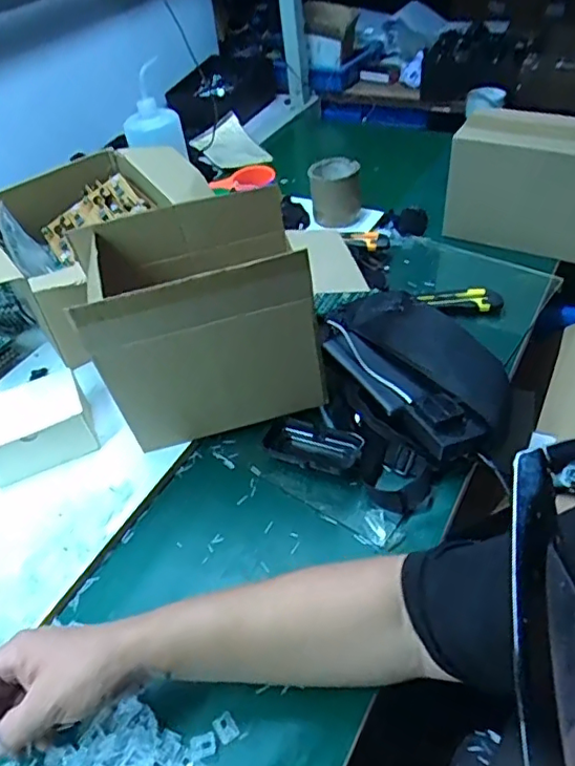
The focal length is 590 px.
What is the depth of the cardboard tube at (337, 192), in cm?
98.9
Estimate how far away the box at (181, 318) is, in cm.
65.6
